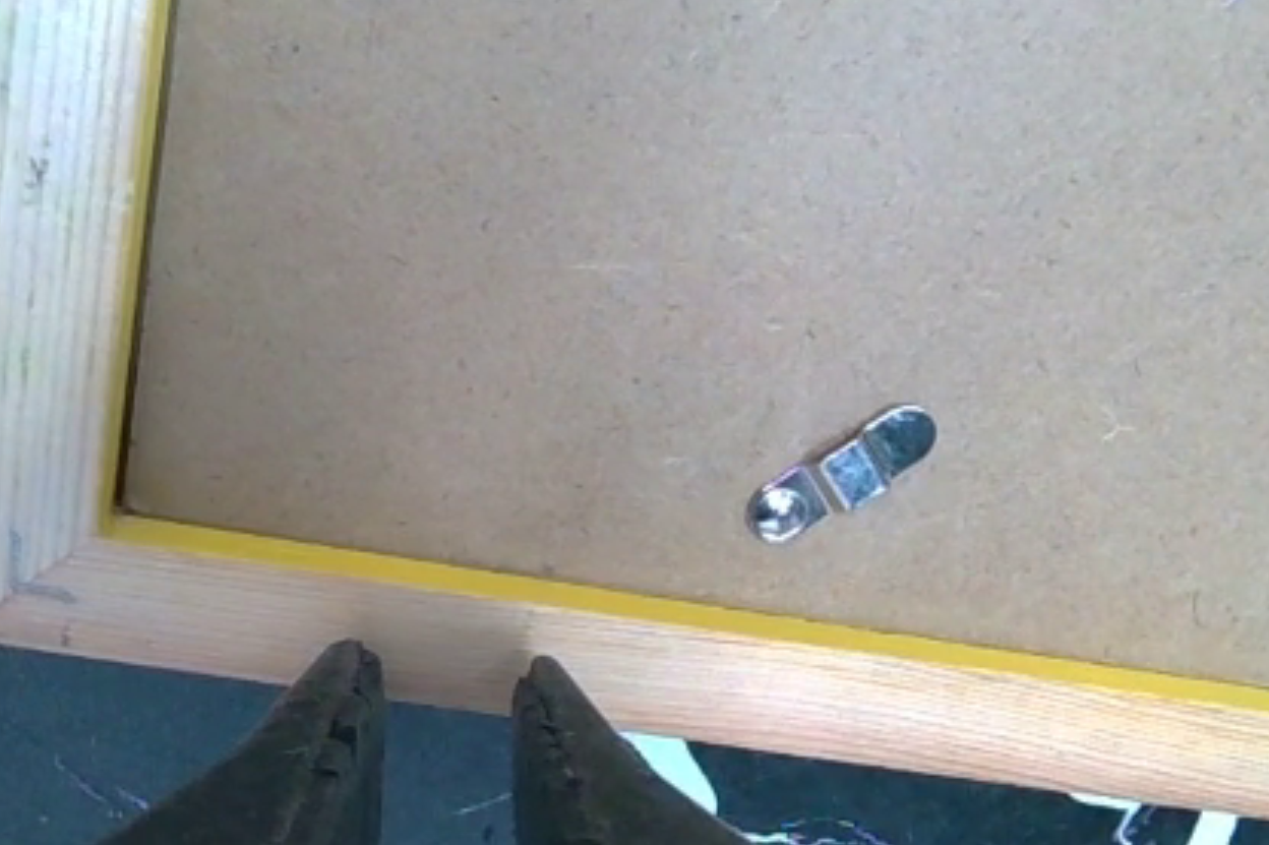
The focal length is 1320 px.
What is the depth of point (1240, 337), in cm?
15.2
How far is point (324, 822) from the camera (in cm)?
9.7
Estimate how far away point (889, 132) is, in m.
0.141
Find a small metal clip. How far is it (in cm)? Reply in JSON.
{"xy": [834, 486], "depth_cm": 15.6}
